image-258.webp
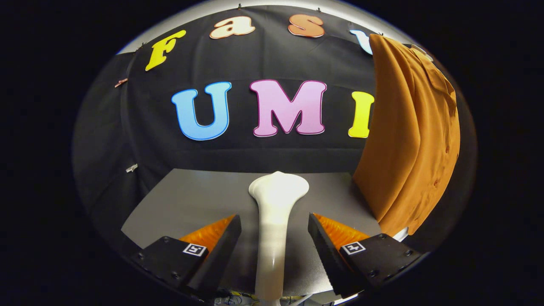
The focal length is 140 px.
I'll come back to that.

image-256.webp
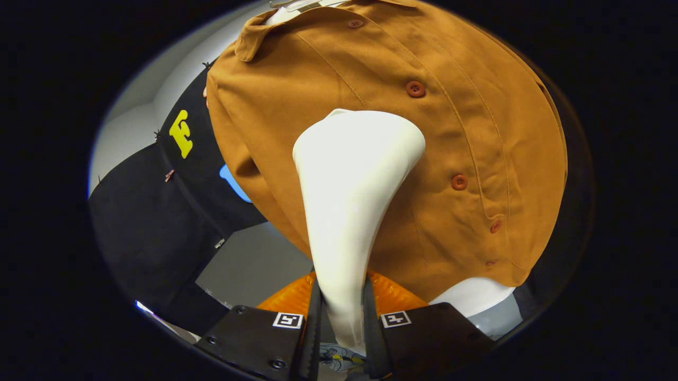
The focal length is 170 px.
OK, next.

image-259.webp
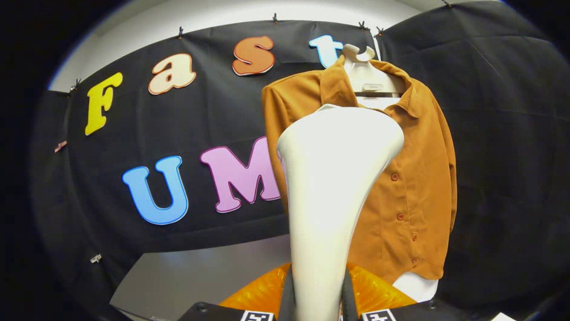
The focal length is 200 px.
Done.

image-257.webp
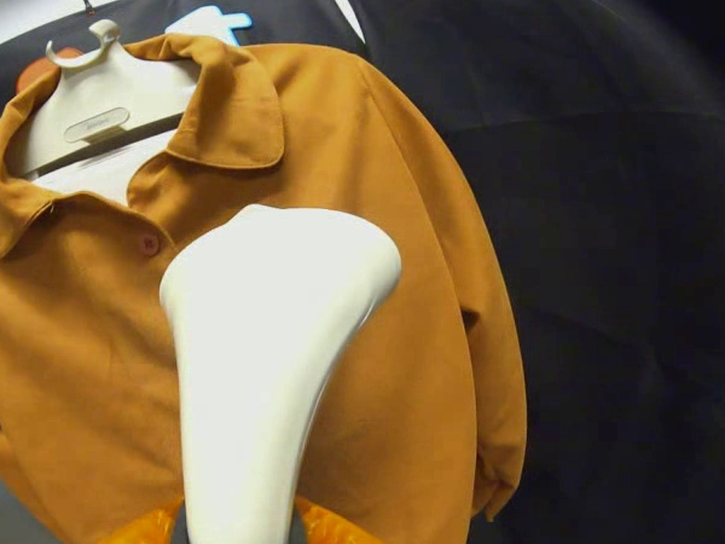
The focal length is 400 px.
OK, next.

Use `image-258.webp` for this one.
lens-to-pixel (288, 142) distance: 0.70 m.
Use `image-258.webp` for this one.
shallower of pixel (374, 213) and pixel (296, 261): Pixel (296, 261).
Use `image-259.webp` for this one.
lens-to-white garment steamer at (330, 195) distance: 0.11 m.
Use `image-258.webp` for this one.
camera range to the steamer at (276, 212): 0.19 m.
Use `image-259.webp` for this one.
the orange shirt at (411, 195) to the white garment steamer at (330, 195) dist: 0.35 m.
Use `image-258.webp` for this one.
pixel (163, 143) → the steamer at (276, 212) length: 0.80 m.
